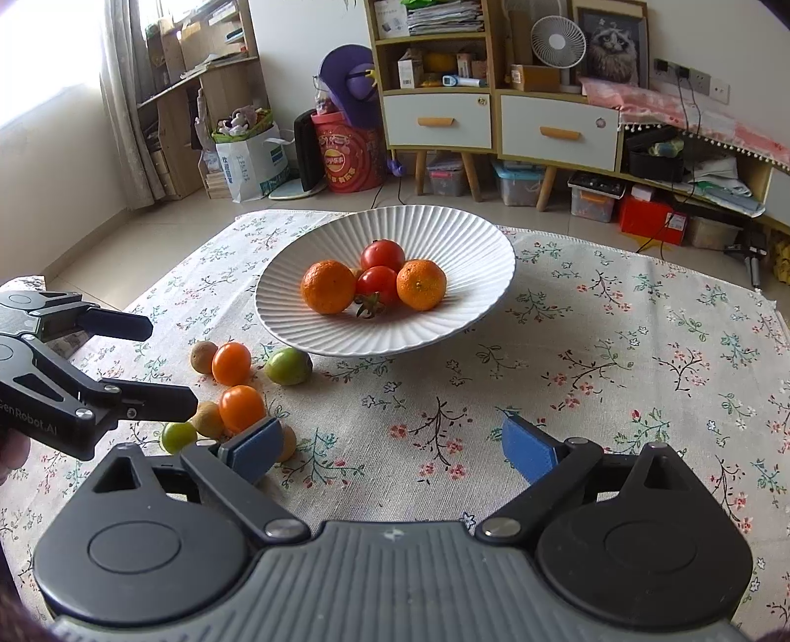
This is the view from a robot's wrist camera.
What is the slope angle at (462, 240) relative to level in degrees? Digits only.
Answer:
28
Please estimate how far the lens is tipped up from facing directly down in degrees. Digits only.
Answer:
49
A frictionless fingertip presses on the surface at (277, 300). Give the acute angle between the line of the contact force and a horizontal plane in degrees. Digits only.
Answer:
62
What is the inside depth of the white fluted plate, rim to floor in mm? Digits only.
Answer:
31
